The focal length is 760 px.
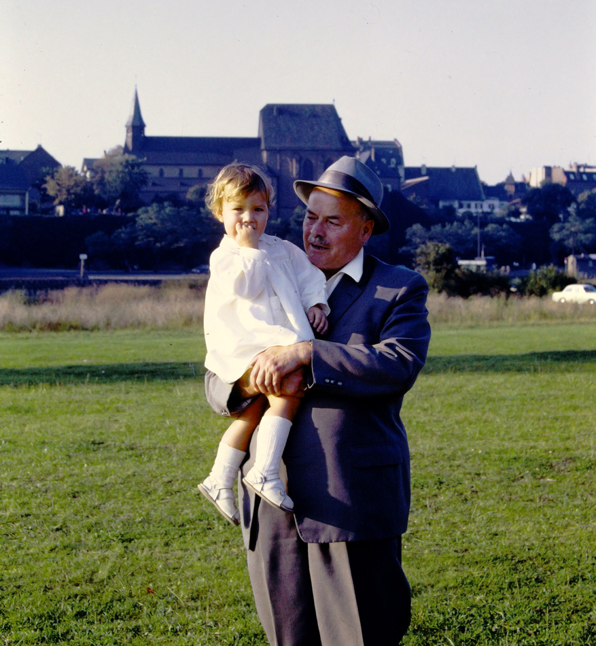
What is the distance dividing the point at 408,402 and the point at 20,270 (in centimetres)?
5432

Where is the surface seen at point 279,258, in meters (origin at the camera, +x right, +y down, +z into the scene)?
(-0.06, -0.22, 2.63)

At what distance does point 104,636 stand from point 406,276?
8.45 ft

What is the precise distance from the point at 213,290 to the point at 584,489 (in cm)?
481

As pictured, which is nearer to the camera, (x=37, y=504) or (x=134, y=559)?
(x=134, y=559)

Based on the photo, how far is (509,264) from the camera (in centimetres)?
7450

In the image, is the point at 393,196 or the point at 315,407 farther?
the point at 393,196

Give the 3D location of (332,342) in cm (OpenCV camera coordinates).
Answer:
(11, 6, 247)

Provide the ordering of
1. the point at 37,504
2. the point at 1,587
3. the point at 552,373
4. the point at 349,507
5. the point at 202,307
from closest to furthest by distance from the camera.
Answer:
the point at 349,507 → the point at 1,587 → the point at 37,504 → the point at 552,373 → the point at 202,307

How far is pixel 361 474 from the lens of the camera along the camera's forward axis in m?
2.46

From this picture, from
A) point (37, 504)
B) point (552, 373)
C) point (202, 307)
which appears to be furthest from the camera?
point (202, 307)

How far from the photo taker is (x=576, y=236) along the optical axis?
74250mm

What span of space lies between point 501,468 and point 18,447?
15.8 ft

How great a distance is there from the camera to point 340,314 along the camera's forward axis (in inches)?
103

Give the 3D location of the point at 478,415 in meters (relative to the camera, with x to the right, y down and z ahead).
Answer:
(2.22, 1.13, 9.35)

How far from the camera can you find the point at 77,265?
64.3 metres

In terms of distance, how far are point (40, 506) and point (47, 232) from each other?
63119 millimetres

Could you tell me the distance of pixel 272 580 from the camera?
2.55 m

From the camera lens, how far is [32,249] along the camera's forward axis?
213 ft

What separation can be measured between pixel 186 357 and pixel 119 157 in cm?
6927

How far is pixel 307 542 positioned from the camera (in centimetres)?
245

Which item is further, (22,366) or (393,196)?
(393,196)

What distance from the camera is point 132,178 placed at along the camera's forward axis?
77562 mm
